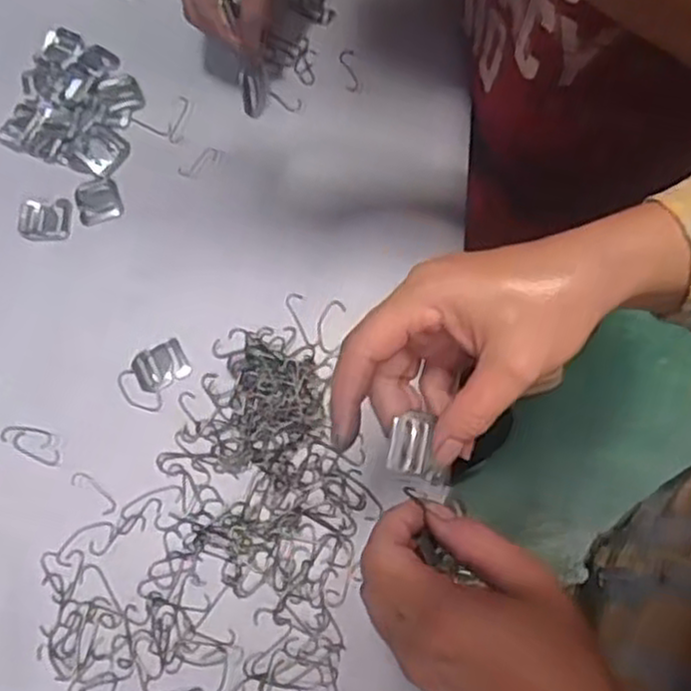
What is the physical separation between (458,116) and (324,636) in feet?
1.245

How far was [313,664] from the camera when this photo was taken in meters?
0.443

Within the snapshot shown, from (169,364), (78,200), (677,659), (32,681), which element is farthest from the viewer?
(78,200)

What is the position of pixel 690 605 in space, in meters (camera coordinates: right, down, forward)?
(0.152, 0.115, 0.321)

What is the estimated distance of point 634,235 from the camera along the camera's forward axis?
1.060ft

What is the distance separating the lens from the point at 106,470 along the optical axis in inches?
19.89

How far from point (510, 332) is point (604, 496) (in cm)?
102.2

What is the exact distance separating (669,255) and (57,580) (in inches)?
15.64

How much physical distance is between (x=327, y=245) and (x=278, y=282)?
0.043m

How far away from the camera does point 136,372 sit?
52.9 centimetres

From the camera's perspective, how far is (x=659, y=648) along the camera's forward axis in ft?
1.113

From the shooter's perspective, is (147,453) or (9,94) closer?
(147,453)

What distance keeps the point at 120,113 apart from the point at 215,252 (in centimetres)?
13.9

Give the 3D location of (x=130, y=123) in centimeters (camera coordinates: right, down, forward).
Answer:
(-15.8, -16.2, 60.6)

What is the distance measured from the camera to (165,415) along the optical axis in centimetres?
51.6

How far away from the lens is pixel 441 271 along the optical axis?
31.4 cm

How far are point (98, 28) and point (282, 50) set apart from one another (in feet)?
0.482

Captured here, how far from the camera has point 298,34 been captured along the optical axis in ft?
2.048

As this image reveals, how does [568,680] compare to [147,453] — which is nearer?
[568,680]

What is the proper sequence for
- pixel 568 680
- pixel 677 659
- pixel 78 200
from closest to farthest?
pixel 568 680 → pixel 677 659 → pixel 78 200

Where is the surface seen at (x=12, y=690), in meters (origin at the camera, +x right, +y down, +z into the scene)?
(-0.197, 0.206, 0.457)

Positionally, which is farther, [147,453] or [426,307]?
[147,453]

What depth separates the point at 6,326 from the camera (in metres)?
0.551
